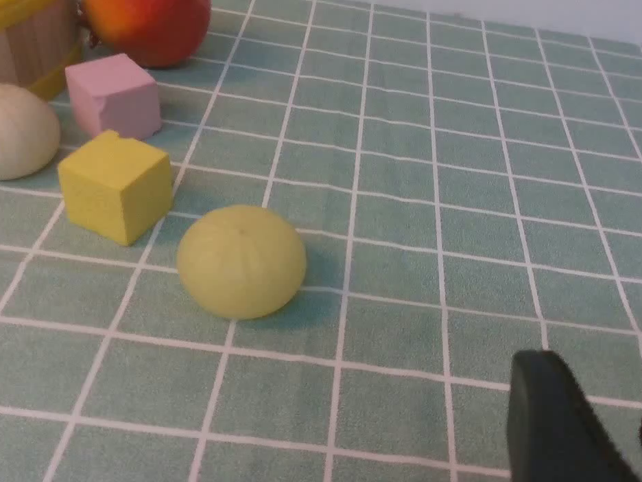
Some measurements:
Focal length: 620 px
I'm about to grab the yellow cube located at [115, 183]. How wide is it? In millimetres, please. 54 mm.
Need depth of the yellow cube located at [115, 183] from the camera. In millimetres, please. 278 mm.
